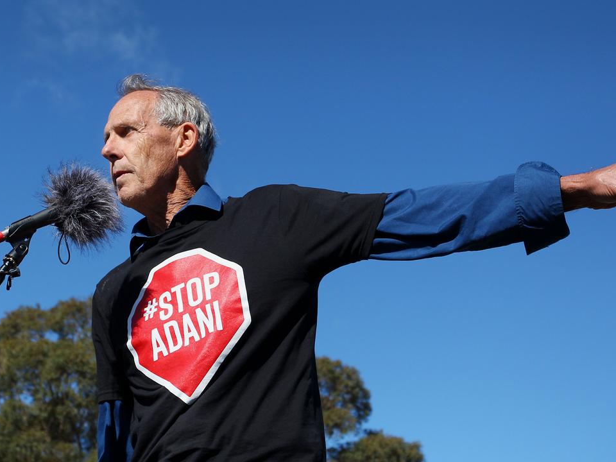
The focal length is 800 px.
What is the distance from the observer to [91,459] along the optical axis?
22.3 metres

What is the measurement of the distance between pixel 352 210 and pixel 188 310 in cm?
71

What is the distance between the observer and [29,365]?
77.7 ft

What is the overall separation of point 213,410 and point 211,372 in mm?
146

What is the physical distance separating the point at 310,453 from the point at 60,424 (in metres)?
22.5

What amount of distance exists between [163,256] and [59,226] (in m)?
0.47

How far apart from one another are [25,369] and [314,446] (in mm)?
22912

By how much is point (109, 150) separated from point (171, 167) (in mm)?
281

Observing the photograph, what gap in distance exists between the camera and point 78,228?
3284mm

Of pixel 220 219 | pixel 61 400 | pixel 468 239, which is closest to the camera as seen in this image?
pixel 468 239

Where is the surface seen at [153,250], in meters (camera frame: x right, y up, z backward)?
(-0.63, -0.08, -3.28)

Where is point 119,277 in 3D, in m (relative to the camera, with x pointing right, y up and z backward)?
(-0.80, -0.20, -3.37)

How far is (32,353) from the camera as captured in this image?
2373 cm

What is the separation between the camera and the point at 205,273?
117 inches

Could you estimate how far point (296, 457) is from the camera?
2.60 m

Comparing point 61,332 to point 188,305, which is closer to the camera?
point 188,305

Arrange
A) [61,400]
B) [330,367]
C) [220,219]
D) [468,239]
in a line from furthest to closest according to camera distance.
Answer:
[330,367]
[61,400]
[220,219]
[468,239]

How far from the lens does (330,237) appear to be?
9.35 ft

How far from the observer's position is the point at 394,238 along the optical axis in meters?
2.76

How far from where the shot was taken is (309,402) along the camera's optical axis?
9.05 feet

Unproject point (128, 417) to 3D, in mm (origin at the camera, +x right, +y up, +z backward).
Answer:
(-729, -758, -3238)

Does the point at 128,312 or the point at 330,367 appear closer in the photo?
the point at 128,312

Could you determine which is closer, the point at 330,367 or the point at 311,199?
the point at 311,199
